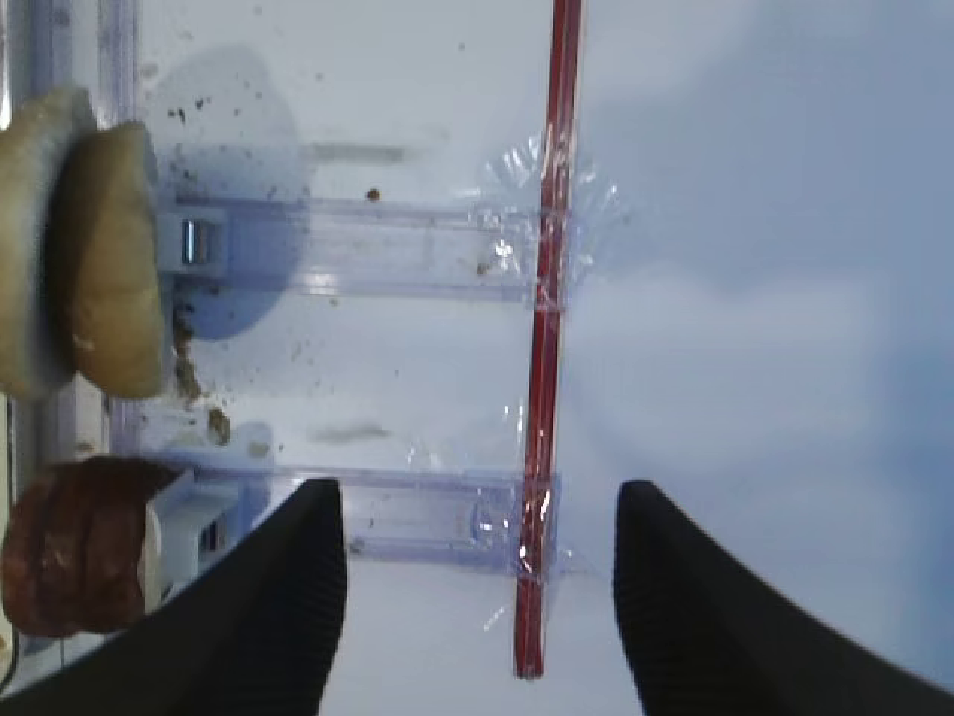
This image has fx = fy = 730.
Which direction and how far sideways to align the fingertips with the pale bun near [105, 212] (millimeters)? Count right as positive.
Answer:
-99
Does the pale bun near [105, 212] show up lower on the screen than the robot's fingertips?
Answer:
no
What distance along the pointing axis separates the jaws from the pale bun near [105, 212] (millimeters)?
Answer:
96
